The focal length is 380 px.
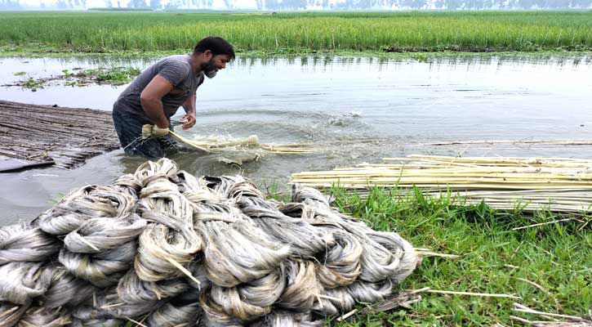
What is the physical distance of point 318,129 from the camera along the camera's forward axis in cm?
583

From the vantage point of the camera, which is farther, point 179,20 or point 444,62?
point 179,20

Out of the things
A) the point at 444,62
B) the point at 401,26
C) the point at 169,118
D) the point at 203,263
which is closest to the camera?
the point at 203,263

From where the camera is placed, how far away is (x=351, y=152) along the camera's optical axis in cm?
478

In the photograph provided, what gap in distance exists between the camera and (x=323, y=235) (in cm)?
172

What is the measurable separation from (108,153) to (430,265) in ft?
13.4

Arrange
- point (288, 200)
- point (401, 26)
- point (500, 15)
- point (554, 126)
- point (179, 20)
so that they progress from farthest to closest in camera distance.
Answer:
point (500, 15), point (179, 20), point (401, 26), point (554, 126), point (288, 200)

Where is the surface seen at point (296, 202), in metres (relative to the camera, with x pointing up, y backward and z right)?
(-0.24, -2.31, 0.00)

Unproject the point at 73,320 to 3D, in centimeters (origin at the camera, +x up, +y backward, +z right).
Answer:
(-65, -156, -92)

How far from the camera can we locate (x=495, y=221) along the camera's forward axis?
8.82 ft

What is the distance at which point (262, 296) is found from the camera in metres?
1.46

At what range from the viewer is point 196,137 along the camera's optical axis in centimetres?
518

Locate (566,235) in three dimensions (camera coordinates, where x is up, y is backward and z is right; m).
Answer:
(-0.47, -2.48, 1.77)

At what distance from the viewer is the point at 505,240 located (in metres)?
2.49

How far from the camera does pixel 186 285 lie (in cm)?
154

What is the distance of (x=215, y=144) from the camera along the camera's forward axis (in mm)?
4723

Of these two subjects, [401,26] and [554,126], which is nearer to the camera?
[554,126]

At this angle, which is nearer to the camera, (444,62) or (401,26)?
(444,62)

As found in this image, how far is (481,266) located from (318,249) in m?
1.08

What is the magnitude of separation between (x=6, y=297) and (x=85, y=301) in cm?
28

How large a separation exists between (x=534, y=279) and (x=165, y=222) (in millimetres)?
1938

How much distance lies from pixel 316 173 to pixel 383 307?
153 centimetres

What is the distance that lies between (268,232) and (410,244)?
776 millimetres
